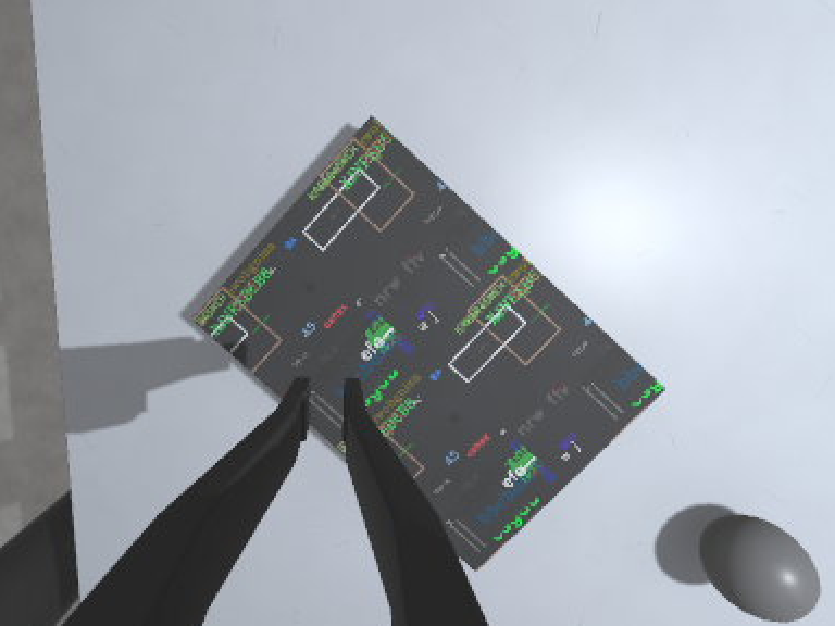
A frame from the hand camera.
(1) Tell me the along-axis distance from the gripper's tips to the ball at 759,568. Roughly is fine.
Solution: Around 5 centimeters to go.
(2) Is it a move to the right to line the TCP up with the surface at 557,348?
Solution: Yes
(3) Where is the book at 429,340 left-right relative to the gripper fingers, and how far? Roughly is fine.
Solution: Just about 5 centimeters right.
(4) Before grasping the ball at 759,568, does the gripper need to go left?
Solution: No
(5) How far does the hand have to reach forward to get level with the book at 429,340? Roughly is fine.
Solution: Approx. 8 centimeters.
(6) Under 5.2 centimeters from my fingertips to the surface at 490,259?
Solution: No
